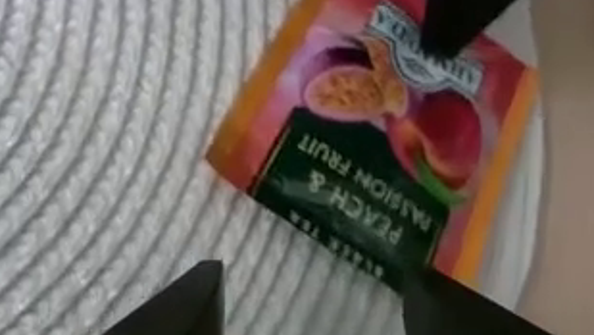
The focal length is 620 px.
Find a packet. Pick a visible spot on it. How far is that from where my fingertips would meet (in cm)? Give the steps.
Where the fingertips would meet: pixel (329, 297), depth ≈ 11.0 cm
Packet: pixel (371, 131), depth ≈ 14.7 cm
Forward = object depth - fingertip depth = 14.7 - 11.0 = 3.7 cm
Right of the fingertips ≈ 1.4 cm
Down from the fingertips ≈ -3.2 cm
Straight-line distance = √(forward² + right² + down²) = √(3.7² + 1.4² + (-3.2)²) = 5.1 cm
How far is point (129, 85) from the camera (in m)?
0.14
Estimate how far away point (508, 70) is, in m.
0.17
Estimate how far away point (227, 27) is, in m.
0.15
